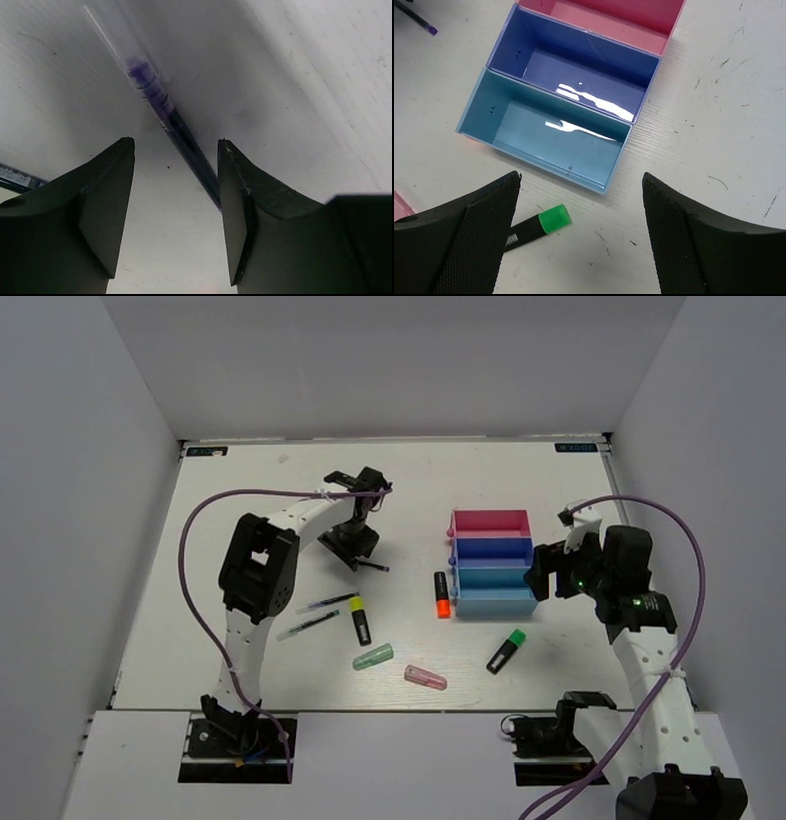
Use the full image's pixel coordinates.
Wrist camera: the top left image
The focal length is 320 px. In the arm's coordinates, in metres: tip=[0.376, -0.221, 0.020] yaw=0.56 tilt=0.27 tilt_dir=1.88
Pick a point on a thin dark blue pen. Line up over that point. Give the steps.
Thin dark blue pen: pixel (168, 112)
Going straight down, the gripper lands at: (173, 134)
Offset right in the picture ≈ -0.002 m
Offset up in the picture ≈ 0.013 m
Picture right, in the arm's axes = (cos(yaw), sin(yaw)) = (cos(0.56), sin(0.56)) = (0.847, 0.531)
Picture up, in the arm's axes = (-sin(yaw), cos(yaw)) = (-0.531, 0.847)
Move = offset right · picture right + offset up · picture up = -0.002 · (0.847, 0.531) + 0.013 · (-0.531, 0.847) = (-0.009, 0.010) m
Target = tip + move = (0.376, -0.221) + (-0.009, 0.010) = (0.367, -0.211) m
Length of the move = √((-0.009)² + 0.010²) = 0.013 m
Lined up before moving (within 0.02 m)? 0.013 < 0.02, so yes
